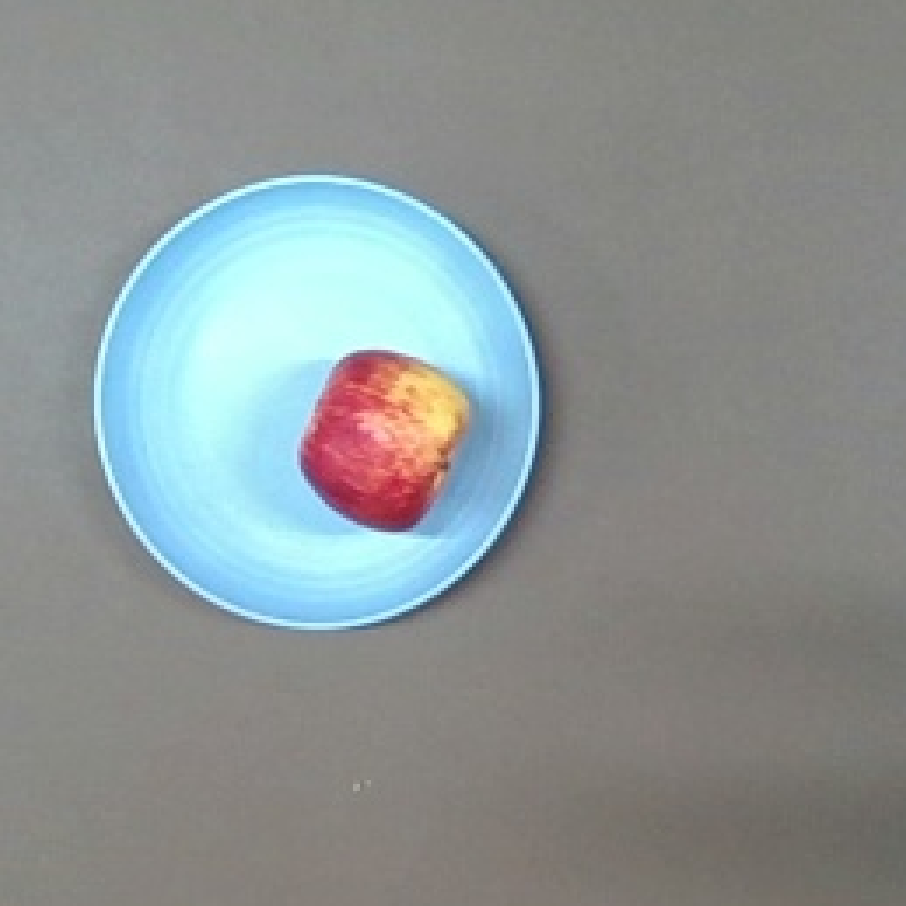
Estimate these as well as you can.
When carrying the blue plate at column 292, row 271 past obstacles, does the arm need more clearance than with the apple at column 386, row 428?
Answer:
yes
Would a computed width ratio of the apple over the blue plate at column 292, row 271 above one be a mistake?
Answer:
yes
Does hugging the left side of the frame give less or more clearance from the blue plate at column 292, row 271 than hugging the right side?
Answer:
less
